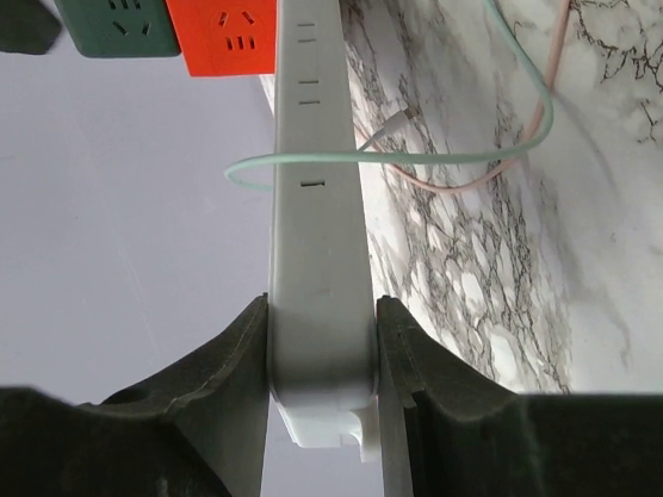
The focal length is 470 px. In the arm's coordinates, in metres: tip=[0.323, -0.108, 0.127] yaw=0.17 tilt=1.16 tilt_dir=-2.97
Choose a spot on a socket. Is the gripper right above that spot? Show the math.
Socket: pixel (109, 0)
Where the gripper would land: (604, 208)
Offset right in the picture ≈ -0.195 m
Offset up in the picture ≈ 0.030 m
Picture right, in the arm's axes = (cos(yaw), sin(yaw)) = (cos(0.17), sin(0.17)) = (0.986, 0.169)
Picture up, in the arm's axes = (-sin(yaw), cos(yaw)) = (-0.169, 0.986)
Move = offset right × picture right + offset up × picture up = -0.195 × (0.986, 0.169) + 0.030 × (-0.169, 0.986) = (-0.197, -0.003) m
Goal = tip + move = (0.323, -0.108) + (-0.197, -0.003) = (0.126, -0.111) m
Distance to move = √((-0.197)² + (-0.003)²) = 0.197 m
Lined up (within 0.02 m)? 0.197 ≥ 0.02, so no
